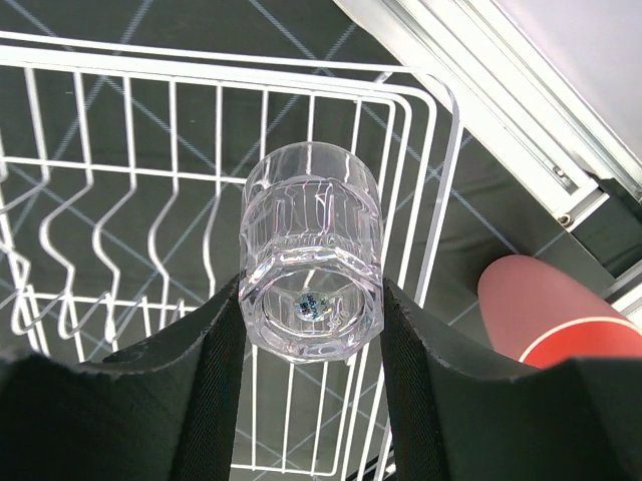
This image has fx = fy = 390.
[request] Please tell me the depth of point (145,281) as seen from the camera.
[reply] approx. 33.1 cm
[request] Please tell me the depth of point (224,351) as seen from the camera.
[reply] approx. 10.6 cm
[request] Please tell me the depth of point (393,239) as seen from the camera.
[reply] approx. 30.7 cm
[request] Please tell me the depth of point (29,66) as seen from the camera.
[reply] approx. 26.4 cm
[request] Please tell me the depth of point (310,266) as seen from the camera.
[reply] approx. 12.1 cm
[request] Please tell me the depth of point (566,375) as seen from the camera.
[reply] approx. 4.1 cm
